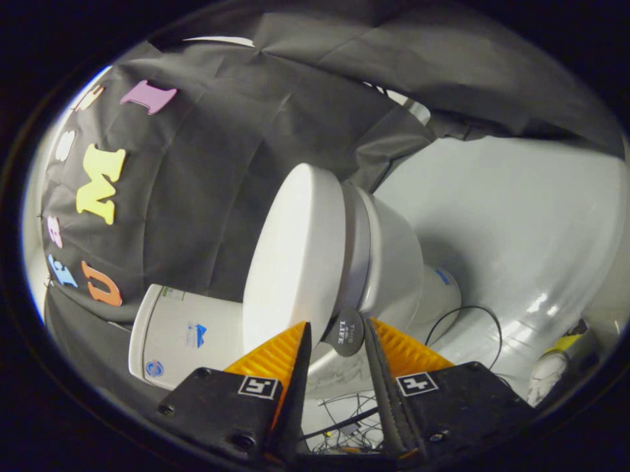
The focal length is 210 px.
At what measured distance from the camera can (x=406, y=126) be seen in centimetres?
80.4

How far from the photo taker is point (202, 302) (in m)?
0.528

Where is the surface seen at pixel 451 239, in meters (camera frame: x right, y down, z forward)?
(0.405, 0.011, 0.539)

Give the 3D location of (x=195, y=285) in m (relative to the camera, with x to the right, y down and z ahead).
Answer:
(-0.680, 0.311, 1.023)

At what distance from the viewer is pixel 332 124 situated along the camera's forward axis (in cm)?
87.0

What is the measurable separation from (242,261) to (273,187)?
0.481m

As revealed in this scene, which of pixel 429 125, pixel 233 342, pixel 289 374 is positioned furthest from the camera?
pixel 429 125

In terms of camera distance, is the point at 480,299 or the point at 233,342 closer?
the point at 480,299

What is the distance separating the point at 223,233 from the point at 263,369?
1027mm

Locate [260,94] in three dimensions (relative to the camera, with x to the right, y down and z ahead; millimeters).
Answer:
(-282, -755, 737)

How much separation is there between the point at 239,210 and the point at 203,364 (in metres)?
0.821

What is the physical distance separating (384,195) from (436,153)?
0.359 meters

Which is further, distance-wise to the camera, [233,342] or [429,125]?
[429,125]

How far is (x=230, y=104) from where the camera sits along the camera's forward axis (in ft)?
2.450

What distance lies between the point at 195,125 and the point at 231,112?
18.7 cm

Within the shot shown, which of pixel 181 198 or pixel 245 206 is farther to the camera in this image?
pixel 245 206

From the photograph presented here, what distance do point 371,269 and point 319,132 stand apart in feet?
3.075

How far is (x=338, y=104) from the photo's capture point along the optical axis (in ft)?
2.541

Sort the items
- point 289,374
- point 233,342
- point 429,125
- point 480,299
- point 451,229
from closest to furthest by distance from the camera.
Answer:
point 289,374, point 480,299, point 233,342, point 451,229, point 429,125

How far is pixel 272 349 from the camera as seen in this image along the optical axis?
105mm

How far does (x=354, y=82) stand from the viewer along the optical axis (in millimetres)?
663

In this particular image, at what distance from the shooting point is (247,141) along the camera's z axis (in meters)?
0.887

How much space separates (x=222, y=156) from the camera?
0.864 metres
